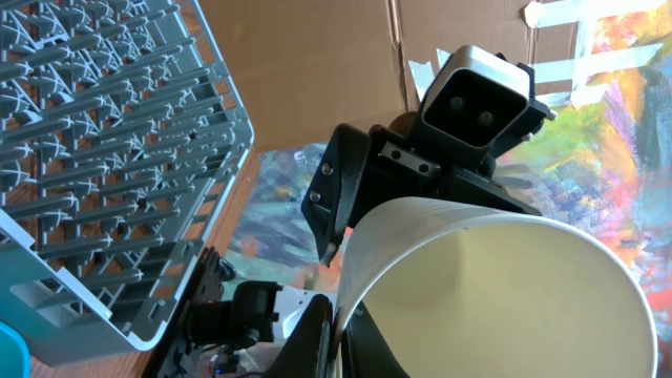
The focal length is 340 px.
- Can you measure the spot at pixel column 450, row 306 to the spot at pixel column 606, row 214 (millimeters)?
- 1247 millimetres
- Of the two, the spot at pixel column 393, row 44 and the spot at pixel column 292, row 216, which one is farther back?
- the spot at pixel column 292, row 216
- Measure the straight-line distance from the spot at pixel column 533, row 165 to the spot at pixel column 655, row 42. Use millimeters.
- 386 millimetres
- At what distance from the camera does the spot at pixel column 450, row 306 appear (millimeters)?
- 140 millimetres
